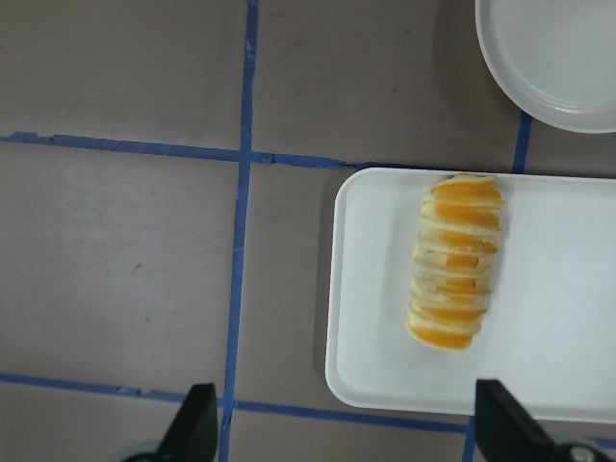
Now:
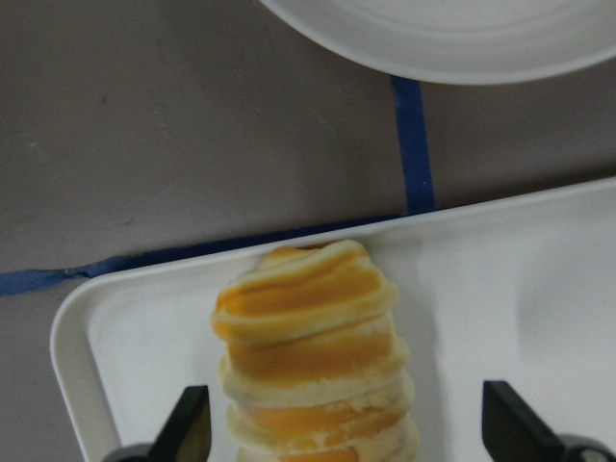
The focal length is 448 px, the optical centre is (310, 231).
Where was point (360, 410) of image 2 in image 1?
[484, 243]
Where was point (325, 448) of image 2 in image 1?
[470, 253]
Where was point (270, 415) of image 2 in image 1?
[451, 235]
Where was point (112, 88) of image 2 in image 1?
[399, 86]
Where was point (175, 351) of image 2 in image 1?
[388, 212]
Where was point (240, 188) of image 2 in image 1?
[442, 145]
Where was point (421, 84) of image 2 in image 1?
[533, 122]
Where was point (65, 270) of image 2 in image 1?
[347, 162]
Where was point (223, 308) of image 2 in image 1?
[437, 190]
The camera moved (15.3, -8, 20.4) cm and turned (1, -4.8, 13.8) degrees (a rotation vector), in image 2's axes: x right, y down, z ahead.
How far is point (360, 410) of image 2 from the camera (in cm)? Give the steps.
Same point in image 1: (484, 243)
Lens distortion: small
Without the rotation = (484, 243) rotated by (-1, 4.8, -13.8) degrees = (527, 203)
Shift in y = 203 − 410 = -207 px
Pixels from centre = 203 − 231 = -28 px
Depth = (focal length × move down − pixels from centre × move ahead) / shift = (448 × (-8) − (-28) × 20.4) / (-207) = (-3584 − (-571.2)) / (-207) = -3012.8 / (-207) = 14.6 cm
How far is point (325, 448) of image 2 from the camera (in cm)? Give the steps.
Same point in image 1: (470, 253)
Lens distortion: small
Without the rotation = (470, 253) rotated by (-1, 4.8, -13.8) degrees = (515, 217)
Shift in y = 217 − 448 = -231 px
Pixels from centre = 217 − 231 = -14 px
Depth = (focal length × move down − pixels from centre × move ahead) / shift = (448 × (-8) − (-14) × 20.4) / (-231) = (-3584 − (-285.6)) / (-231) = -3298.4 / (-231) = 14.3 cm
